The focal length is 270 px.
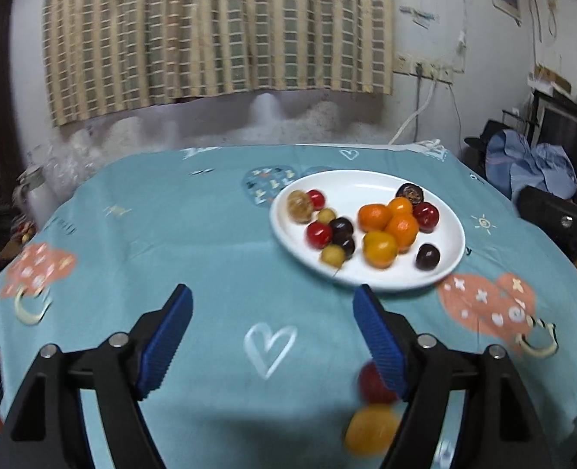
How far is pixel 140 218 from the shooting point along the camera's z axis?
1.169 feet

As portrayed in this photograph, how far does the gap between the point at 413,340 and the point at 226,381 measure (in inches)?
6.47

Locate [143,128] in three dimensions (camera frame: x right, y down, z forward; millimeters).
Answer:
(-609, -442, 937)

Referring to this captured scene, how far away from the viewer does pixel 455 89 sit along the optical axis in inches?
37.40

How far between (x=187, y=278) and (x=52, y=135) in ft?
4.221

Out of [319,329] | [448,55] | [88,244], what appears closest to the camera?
[319,329]

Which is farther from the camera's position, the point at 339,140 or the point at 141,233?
the point at 339,140

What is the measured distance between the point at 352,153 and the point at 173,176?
38.9 cm

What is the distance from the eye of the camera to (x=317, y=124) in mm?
1031

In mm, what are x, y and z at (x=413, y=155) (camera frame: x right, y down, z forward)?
(295, -178, 551)

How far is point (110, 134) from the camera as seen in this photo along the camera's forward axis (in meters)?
0.918

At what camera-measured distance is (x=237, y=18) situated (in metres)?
0.655

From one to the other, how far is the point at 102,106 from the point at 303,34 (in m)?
0.843

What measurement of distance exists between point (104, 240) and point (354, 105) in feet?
3.365

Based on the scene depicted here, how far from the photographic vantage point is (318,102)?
3.204 ft

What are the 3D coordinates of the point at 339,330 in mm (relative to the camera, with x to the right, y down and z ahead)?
(47, 87, 227)

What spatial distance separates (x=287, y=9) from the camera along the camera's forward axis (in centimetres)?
66.4

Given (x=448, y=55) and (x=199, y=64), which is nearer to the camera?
(x=199, y=64)

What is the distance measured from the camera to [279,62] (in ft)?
2.572

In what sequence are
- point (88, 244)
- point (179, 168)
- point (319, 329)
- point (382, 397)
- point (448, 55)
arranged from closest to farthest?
point (382, 397) → point (319, 329) → point (88, 244) → point (179, 168) → point (448, 55)

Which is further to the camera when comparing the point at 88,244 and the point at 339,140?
the point at 339,140

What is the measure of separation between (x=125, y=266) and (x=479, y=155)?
1.362 m

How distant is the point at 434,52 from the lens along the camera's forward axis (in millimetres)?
852
